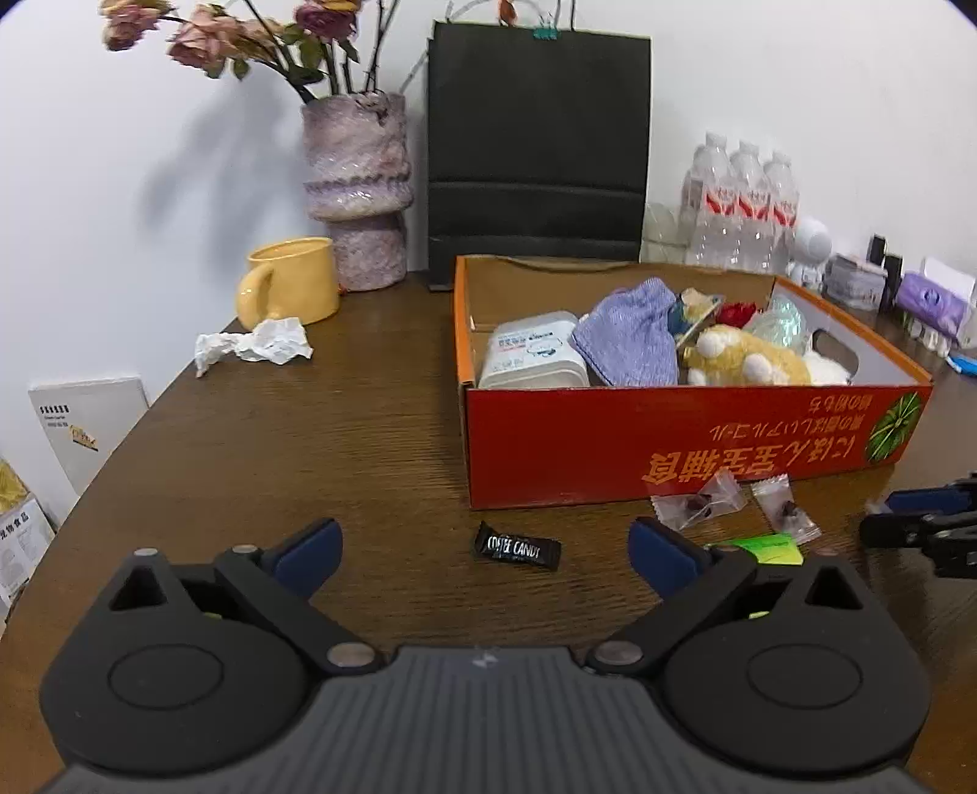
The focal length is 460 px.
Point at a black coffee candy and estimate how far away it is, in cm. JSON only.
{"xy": [517, 546], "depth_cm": 19.9}
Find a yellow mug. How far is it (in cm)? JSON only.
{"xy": [293, 282], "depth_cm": 41.4}
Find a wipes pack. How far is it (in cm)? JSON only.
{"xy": [531, 357], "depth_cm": 26.1}
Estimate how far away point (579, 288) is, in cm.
39.5
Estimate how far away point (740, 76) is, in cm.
47.2
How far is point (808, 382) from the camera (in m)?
0.243
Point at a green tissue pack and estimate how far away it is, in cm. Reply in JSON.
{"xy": [766, 546], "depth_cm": 16.9}
